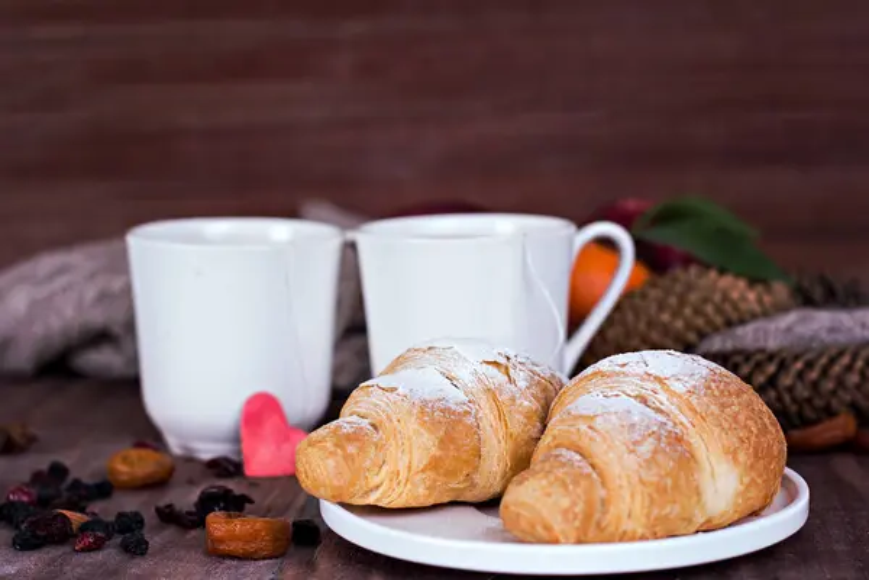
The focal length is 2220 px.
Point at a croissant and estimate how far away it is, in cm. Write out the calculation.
Pixel: (648, 453)
Edges: (506, 493), (775, 421)
Apparent size = sqrt((775 - 506)^2 + (493 - 421)^2) = 278 px
True size: about 10.0 cm
Depth = focal length * true size / apparent size = 2220 * 10.0 / 278 = 79.9 cm
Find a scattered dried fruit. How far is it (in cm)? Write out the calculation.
Pixel: (246, 535)
Edges: (206, 532), (288, 540)
Apparent size = sqrt((288 - 206)^2 + (540 - 532)^2) = 82 px
True size: about 3.1 cm
Depth = focal length * true size / apparent size = 2220 * 3.1 / 82 = 83.9 cm
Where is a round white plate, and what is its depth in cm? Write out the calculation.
Pixel: (516, 556)
Edges: (338, 534), (807, 516)
Apparent size = sqrt((807 - 338)^2 + (534 - 516)^2) = 469 px
True size: about 16.6 cm
Depth = focal length * true size / apparent size = 2220 * 16.6 / 469 = 78.6 cm
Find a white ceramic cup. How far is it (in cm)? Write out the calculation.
Pixel: (481, 283)
Edges: (362, 283), (626, 280)
Apparent size = sqrt((626 - 362)^2 + (283 - 280)^2) = 264 px
True size: about 11.6 cm
Depth = focal length * true size / apparent size = 2220 * 11.6 / 264 = 97.5 cm
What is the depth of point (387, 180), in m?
1.554
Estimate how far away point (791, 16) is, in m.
1.519
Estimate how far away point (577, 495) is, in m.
0.768
